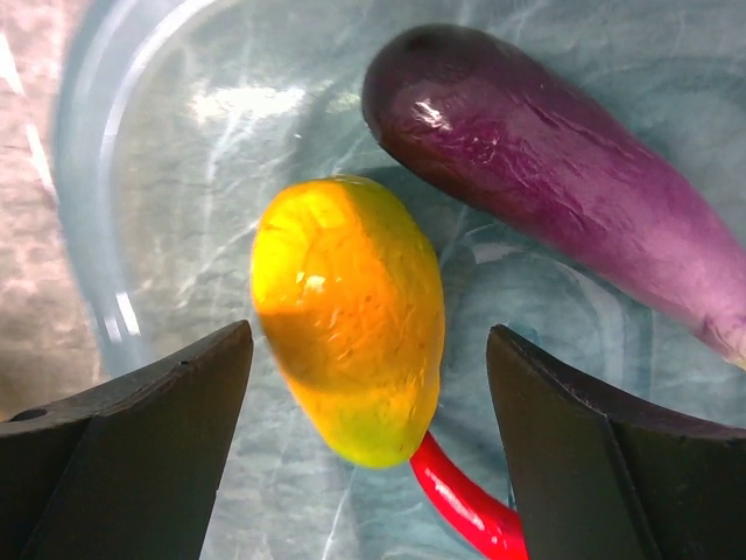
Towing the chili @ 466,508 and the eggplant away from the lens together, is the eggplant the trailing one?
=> Yes.
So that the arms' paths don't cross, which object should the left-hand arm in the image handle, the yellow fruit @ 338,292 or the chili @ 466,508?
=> The yellow fruit.
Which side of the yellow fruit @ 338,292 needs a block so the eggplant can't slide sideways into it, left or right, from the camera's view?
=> Right.
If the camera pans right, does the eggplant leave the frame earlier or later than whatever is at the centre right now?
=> Later.
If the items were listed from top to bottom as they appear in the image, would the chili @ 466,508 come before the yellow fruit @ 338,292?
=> No.
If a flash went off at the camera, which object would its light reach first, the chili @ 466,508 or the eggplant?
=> The eggplant.
